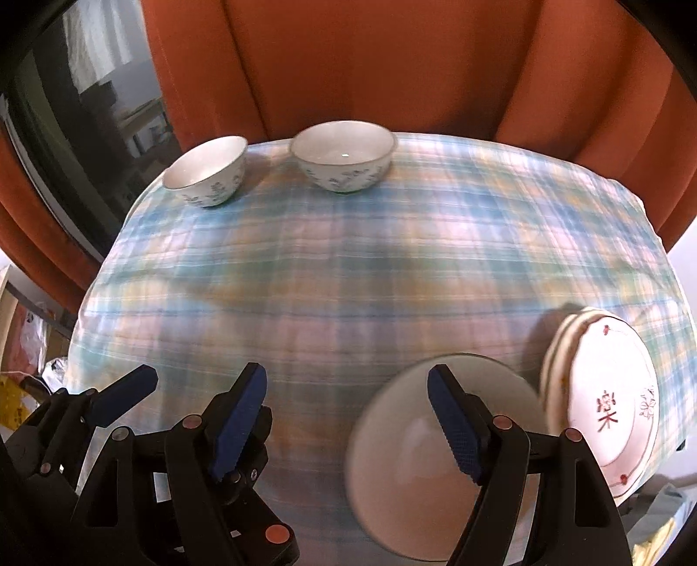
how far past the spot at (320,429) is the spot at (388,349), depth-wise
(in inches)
roughly 1.2 inches
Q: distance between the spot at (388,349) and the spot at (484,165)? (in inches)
roughly 14.0 inches
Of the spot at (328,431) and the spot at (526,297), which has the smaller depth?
the spot at (328,431)
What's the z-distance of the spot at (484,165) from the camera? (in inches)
roughly 14.3 inches
